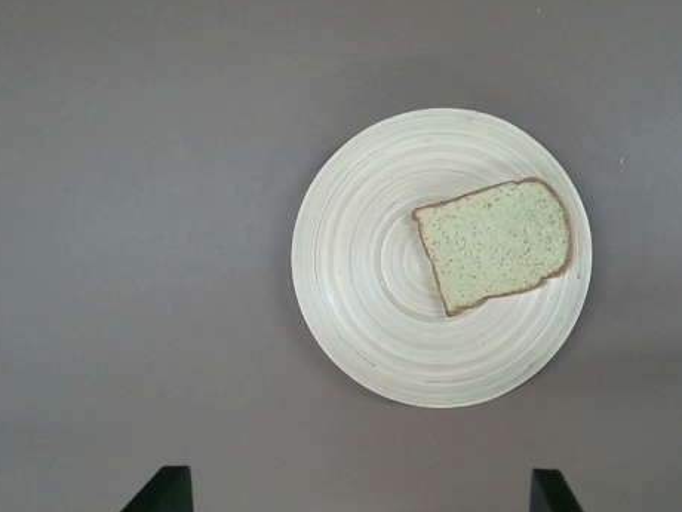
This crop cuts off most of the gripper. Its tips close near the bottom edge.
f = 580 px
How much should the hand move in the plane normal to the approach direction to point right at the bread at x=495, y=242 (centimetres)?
In the gripper's frame, pointing the fingers straight at the bread at x=495, y=242 calls for a shift of 10.8 cm right and 6.8 cm up.
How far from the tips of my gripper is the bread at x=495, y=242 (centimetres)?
The fingertips are 44.1 cm from the bread at x=495, y=242.
